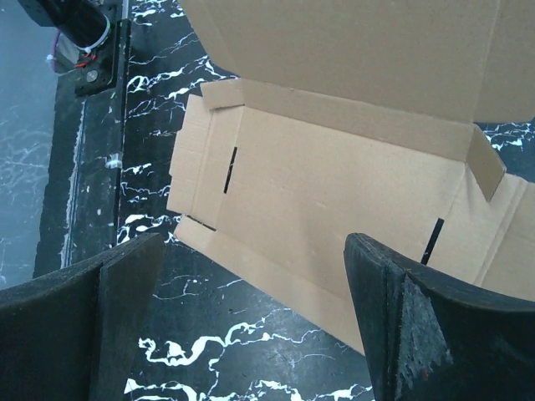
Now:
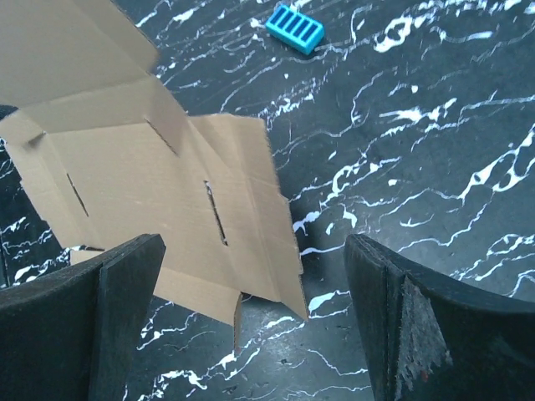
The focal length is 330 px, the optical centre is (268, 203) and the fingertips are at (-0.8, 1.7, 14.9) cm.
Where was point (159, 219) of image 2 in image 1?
[336, 228]
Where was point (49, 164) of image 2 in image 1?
[219, 130]
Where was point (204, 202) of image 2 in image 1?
[422, 236]
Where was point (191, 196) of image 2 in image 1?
[410, 226]
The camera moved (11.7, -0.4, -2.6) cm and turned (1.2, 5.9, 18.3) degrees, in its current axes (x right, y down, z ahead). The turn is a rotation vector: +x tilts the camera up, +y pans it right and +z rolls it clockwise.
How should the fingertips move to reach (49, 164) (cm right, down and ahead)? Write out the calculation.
Same point in image 1: (219, 130)
Lens distortion: small
With the camera's turn undone = (219, 130) rotated by (-1.2, -5.9, -18.3) degrees = (164, 160)
Disparity in x = 164 - 49 = 115 px
Pixels from centre = 164 - 268 = -104 px
Depth = (focal length × move right - pixels from centre × move ahead) / disparity = (330 × 11.7 - (-104) × (-2.6)) / 115 = (3861 - 270.4) / 115 = 3590.6 / 115 = 31.2 cm
Right of the camera ≈ -20.9 cm
Down from the camera ≈ -3.8 cm
Offset = (right, down, depth) - fingertips = (-20.9, -3.8, 31.2) - (-0.8, 1.7, 14.9) = (-20.1, -5.5, 16.3) cm
Between the fingers? no
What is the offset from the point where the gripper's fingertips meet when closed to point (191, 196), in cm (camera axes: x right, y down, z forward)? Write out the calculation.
Same point in image 1: (410, 226)
Lens distortion: small
With the camera's turn undone = (410, 226) rotated by (-1.2, -5.9, -18.3) degrees = (373, 193)
Disparity in x = 373 - 191 = 182 px
Pixels from centre = 373 - 268 = 105 px
Depth = (focal length × move right - pixels from centre × move ahead) / disparity = (330 × 11.7 - 105 × (-2.6)) / 182 = (3861 - (-273)) / 182 = 4134 / 182 = 22.7 cm
Right of the camera = (x - centre x) × depth / focal length = (191 - 268) × 22.7 / 330 = -5.3 cm
Down from the camera = (y - centre y) × depth / focal length = (196 - 203) × 22.7 / 330 = -0.5 cm
Offset = (right, down, depth) - fingertips = (-5.3, -0.5, 22.7) - (-0.8, 1.7, 14.9) = (-4.5, -2.2, 7.8) cm
Between the fingers? no
